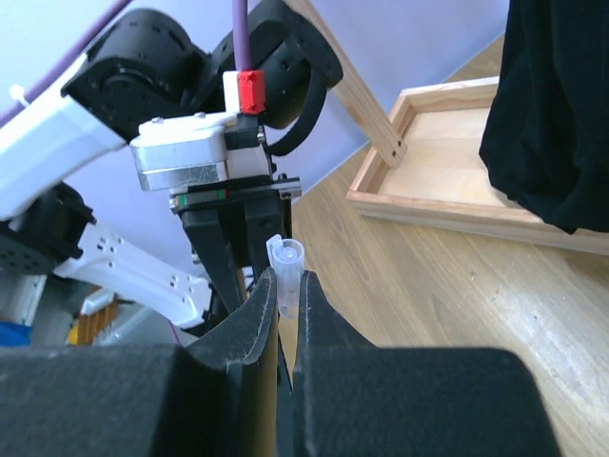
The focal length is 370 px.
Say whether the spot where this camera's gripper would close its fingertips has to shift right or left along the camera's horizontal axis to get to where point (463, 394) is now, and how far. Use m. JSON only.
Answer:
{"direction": "right", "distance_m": 0.019}

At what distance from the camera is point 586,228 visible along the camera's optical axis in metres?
0.345

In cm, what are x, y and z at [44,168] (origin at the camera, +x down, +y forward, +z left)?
(-5.0, 30.2, 21.5)

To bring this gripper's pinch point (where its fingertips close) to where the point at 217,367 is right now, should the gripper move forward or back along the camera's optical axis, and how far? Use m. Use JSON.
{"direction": "back", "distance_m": 0.107}

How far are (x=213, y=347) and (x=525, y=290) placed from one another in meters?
0.446

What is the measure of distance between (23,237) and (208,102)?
260mm

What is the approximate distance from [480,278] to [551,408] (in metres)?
0.158

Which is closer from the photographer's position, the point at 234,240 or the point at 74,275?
the point at 234,240

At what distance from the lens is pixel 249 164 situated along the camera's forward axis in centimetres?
21.5

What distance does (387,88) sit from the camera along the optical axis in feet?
2.386

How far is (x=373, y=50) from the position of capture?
67.3 centimetres

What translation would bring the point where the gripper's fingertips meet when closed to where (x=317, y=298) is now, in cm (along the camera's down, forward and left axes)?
(0.1, -3.8, -0.9)

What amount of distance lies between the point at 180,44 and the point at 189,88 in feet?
0.108

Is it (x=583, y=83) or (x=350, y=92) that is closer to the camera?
(x=583, y=83)

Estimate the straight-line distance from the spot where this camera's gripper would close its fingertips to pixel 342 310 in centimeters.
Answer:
43.8

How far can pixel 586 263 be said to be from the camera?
1.322 feet

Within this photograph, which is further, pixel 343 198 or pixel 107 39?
pixel 343 198

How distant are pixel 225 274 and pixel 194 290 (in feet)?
1.033

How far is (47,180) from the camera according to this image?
315 mm

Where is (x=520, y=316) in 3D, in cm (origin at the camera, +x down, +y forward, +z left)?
(9.7, 41.6, -24.0)

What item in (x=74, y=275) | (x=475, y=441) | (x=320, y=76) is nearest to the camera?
(x=475, y=441)

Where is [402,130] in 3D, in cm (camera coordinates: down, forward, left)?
(-17.8, 66.9, -17.2)

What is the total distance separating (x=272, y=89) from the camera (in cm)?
24.2

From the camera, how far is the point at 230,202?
0.710 feet

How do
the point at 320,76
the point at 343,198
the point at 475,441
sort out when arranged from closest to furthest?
the point at 475,441
the point at 320,76
the point at 343,198

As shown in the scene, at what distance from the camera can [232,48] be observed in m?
0.229

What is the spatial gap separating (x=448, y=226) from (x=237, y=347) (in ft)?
1.616
